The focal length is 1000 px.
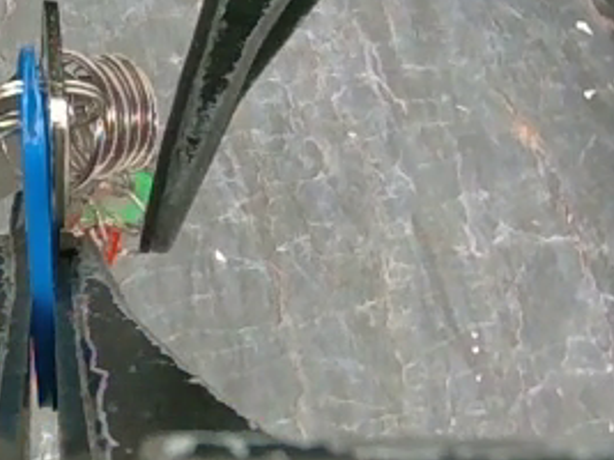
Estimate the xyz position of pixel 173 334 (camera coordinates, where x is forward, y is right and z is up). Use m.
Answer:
(0.454, -0.061, -0.047)

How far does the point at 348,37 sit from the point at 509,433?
21.8 cm

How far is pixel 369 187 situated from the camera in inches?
20.80

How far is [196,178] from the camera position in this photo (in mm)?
151

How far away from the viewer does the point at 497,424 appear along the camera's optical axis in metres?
0.505

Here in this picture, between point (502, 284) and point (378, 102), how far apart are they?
111mm

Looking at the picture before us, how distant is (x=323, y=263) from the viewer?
1.643 feet

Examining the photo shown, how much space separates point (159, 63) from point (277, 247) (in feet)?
0.366

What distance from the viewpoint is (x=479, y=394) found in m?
0.508

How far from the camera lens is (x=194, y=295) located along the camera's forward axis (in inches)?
18.31

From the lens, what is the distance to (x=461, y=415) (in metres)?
0.499

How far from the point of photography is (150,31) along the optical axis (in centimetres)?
51.1

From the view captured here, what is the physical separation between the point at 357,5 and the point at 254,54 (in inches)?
17.65

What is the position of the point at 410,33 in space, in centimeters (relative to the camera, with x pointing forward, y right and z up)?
(58.1, 5.5, 11.1)

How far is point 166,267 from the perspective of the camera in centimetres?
46.5

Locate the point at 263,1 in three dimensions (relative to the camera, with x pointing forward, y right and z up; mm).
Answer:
(132, -6, 30)

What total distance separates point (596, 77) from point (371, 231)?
0.190 meters

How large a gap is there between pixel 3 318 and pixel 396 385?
39.8 cm
